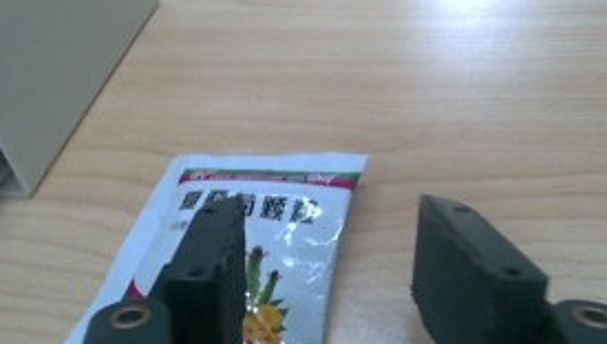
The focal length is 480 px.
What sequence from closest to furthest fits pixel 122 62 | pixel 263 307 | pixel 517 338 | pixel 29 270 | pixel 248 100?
pixel 517 338 < pixel 263 307 < pixel 29 270 < pixel 248 100 < pixel 122 62

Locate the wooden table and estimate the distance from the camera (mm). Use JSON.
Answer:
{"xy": [539, 84], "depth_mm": 171}

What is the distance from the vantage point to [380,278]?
13.2 centimetres

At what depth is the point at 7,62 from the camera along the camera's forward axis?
0.514ft

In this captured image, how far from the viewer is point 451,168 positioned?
15.4 cm

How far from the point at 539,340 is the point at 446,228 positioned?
2.4cm

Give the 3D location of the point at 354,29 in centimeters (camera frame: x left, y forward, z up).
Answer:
(-2.1, 20.7, 5.9)

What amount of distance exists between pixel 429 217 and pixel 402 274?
47 mm

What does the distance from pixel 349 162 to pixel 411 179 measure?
0.070 ft

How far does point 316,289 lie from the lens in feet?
0.41

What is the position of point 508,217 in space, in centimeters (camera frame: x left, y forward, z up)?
(-5.9, 14.0, -1.3)

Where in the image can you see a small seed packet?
[254,274]

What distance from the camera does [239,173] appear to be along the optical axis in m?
0.15

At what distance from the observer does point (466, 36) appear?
0.634 ft

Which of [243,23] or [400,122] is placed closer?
[400,122]

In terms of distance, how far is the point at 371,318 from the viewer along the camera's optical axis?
0.12m

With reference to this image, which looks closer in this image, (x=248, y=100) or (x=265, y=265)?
(x=265, y=265)

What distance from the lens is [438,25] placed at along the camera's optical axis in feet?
0.66

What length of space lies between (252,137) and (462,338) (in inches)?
4.45
